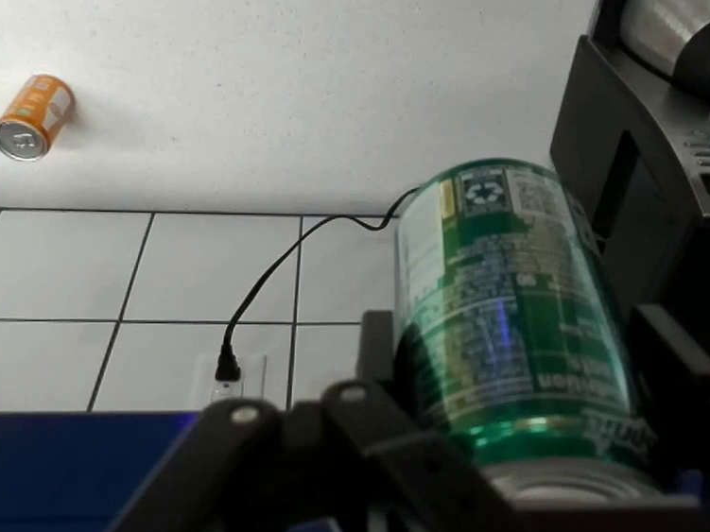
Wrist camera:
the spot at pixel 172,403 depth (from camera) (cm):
70.5
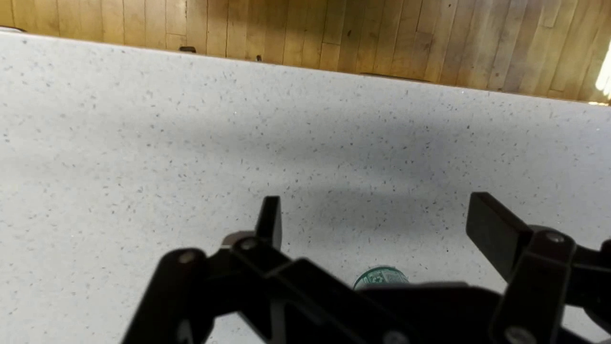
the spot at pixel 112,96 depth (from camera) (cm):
24.6
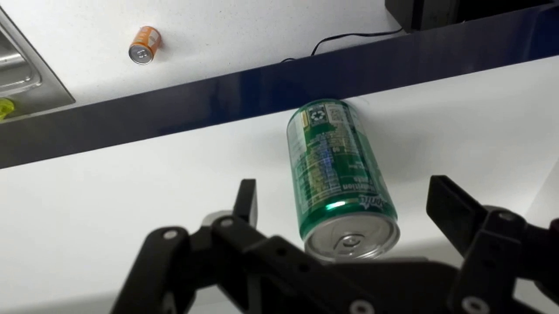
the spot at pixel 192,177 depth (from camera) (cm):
27.7
